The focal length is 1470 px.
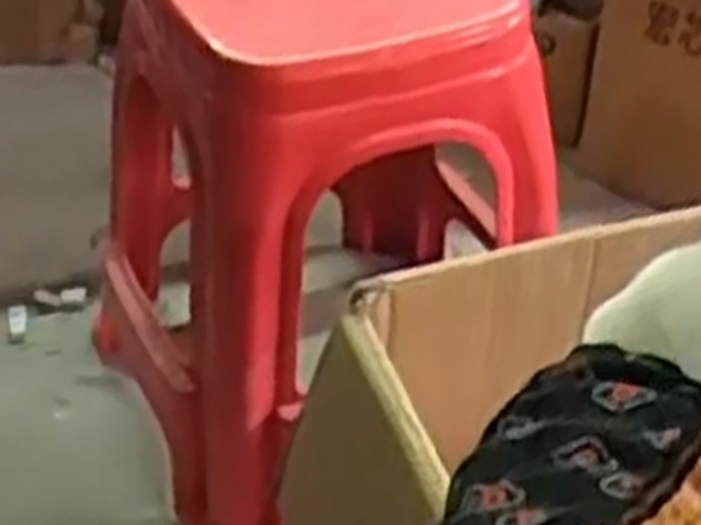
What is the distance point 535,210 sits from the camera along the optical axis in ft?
4.124

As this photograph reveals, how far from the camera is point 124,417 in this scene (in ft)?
4.986

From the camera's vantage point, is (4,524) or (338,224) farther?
(338,224)

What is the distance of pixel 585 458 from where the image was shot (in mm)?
319

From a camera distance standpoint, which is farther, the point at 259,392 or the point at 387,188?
the point at 387,188

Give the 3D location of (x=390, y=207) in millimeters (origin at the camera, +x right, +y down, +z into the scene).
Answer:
(46, -63, 1679)

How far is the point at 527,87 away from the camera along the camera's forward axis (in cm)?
122.6

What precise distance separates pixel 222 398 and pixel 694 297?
98.0cm

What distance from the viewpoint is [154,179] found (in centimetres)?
152.0

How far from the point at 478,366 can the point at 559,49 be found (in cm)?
102.8

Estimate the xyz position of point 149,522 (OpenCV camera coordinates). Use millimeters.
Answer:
(-192, 247, 1395)

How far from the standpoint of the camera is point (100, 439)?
1.482m

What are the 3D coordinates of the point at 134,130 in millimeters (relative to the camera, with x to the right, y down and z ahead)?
(-214, -131, 1461)

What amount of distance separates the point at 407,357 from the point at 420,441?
0.334 feet

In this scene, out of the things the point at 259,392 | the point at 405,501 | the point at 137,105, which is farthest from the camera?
the point at 137,105

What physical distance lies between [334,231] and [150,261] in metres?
0.208

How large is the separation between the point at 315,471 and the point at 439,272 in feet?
0.452

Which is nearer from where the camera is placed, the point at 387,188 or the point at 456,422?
the point at 456,422

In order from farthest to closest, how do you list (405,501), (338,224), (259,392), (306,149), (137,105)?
(338,224)
(137,105)
(259,392)
(306,149)
(405,501)

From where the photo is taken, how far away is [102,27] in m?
1.924

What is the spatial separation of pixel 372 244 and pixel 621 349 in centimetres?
132.6

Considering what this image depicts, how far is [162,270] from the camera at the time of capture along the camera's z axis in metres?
1.629

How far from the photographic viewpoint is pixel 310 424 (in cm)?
83.7
